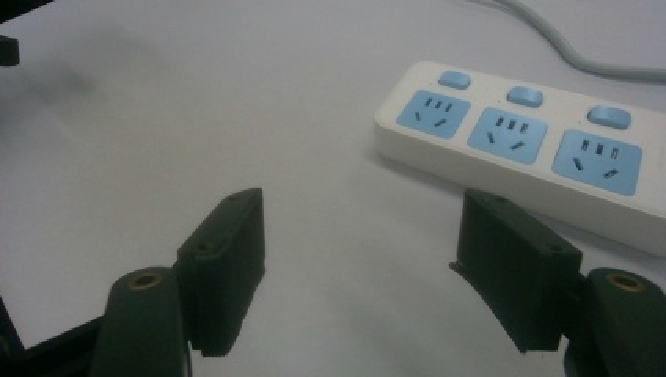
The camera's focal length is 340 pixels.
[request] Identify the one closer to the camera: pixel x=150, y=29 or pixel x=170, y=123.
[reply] Pixel x=170, y=123 is closer.
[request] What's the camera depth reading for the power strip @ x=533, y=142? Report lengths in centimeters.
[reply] 17.7 cm from the camera.
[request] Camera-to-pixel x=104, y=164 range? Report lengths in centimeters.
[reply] Looks like 25.7 cm.
